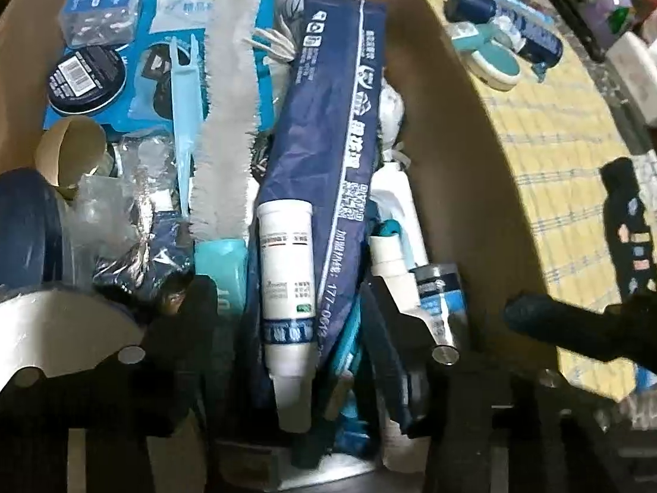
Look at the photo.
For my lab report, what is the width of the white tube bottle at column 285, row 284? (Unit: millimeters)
Roughly 23mm
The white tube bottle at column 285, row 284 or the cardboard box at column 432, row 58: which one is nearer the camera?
The white tube bottle
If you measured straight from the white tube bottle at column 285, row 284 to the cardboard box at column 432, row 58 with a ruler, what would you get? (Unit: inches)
Roughly 6.0in
